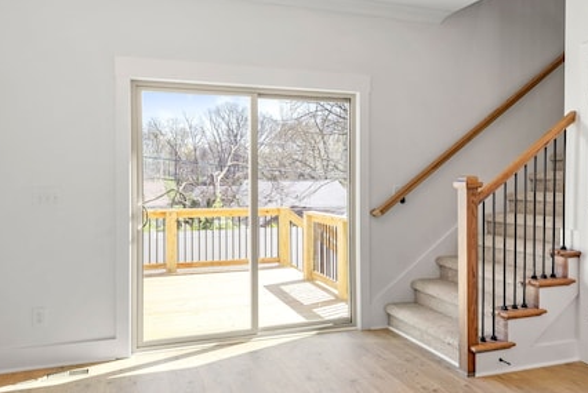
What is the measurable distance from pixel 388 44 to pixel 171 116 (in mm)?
1880

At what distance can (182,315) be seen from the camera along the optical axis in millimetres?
3725

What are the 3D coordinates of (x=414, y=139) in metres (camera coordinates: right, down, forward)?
(1.03, -0.48, 4.13)

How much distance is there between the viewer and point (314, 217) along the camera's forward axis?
13.2 ft

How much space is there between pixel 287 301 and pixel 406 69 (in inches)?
86.1

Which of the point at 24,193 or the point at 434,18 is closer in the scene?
the point at 24,193

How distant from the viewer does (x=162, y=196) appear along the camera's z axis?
359 centimetres

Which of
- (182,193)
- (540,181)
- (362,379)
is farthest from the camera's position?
(540,181)

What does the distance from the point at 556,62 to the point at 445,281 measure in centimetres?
232

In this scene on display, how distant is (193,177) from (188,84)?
0.69m

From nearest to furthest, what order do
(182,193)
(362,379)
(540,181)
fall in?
1. (362,379)
2. (182,193)
3. (540,181)

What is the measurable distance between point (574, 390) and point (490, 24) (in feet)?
10.1

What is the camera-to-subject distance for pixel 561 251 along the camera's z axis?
330 cm

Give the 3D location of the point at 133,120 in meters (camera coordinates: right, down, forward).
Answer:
(-1.16, -0.55, 3.49)

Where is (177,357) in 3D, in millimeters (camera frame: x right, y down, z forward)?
(-817, 1130, 3409)

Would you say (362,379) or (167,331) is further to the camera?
(167,331)

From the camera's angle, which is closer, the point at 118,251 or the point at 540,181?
the point at 118,251

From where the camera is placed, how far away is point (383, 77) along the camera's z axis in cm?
403

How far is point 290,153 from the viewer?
3.91 m

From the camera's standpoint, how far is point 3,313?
125 inches

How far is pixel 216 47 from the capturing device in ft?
11.7

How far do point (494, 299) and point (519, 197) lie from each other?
4.51 feet

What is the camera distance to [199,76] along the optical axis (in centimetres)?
352
